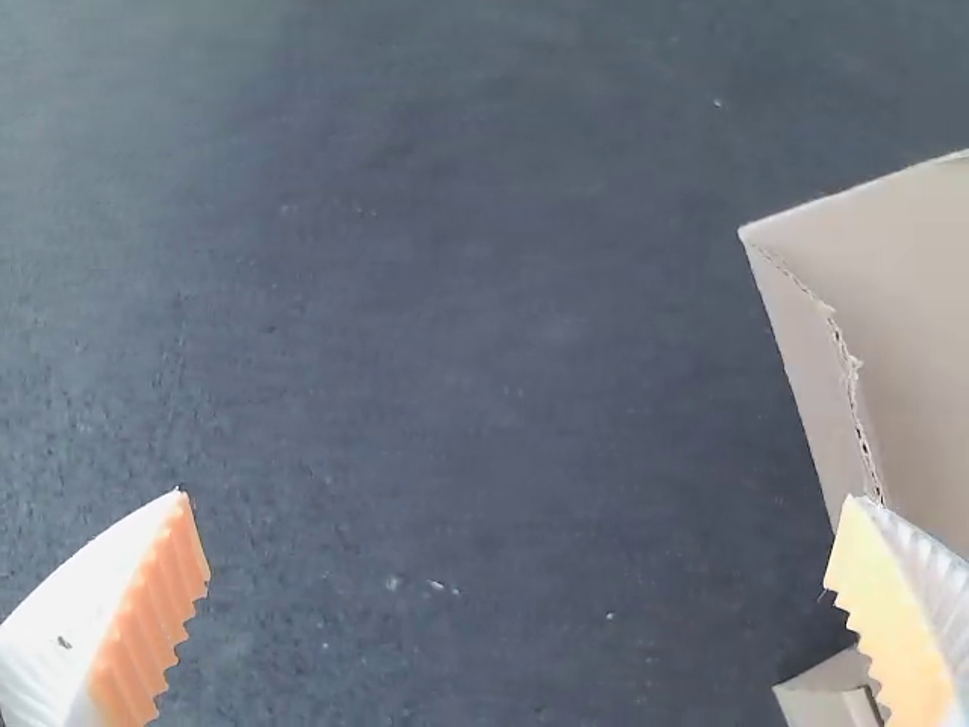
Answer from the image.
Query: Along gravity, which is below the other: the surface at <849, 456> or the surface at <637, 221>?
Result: The surface at <637, 221>
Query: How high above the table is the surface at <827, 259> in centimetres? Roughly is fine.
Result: 14 centimetres
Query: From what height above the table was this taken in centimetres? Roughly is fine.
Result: 30 centimetres
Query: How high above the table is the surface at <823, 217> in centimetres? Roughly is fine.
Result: 15 centimetres
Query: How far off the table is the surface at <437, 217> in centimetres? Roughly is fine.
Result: 0 centimetres
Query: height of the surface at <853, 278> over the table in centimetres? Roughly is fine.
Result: 14 centimetres
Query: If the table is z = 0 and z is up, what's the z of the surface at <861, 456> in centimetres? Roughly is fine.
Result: 13 centimetres
